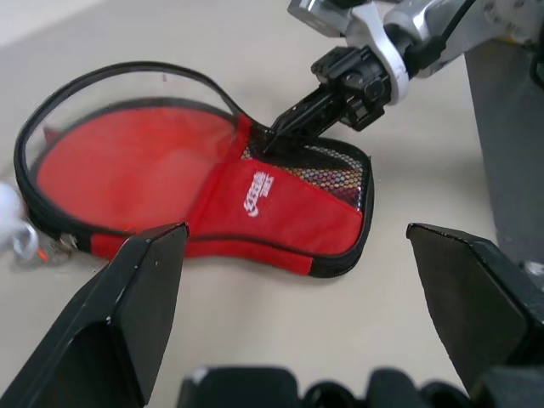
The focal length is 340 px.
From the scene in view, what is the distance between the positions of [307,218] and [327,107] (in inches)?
3.58

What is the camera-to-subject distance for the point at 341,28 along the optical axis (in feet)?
0.845

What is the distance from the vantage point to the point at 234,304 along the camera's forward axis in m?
0.216

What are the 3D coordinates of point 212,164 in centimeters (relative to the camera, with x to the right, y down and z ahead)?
(-4.8, -3.3, 28.1)

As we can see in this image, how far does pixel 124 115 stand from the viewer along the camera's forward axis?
0.301 m

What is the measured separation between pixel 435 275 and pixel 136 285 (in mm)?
73

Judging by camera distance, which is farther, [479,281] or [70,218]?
[70,218]

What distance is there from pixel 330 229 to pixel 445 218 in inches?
4.15

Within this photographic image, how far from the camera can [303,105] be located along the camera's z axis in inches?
10.78

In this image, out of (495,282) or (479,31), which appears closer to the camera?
(495,282)

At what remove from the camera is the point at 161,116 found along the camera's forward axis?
307mm

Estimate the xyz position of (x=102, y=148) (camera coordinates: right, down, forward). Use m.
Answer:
(-0.137, -0.046, 0.274)

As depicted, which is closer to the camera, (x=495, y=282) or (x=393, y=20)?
(x=495, y=282)

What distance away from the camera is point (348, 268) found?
0.764 feet

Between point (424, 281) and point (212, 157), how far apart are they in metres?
0.221

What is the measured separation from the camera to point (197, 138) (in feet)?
0.981

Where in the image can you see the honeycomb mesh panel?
(327,167)

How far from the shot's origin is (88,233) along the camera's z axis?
220mm
